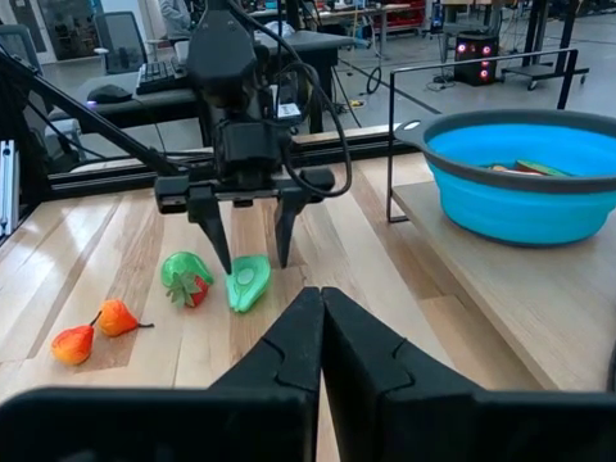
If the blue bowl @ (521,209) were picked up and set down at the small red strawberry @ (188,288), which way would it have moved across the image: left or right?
left

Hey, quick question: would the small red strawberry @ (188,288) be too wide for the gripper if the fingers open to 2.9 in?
No

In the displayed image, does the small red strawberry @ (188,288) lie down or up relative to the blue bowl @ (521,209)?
down

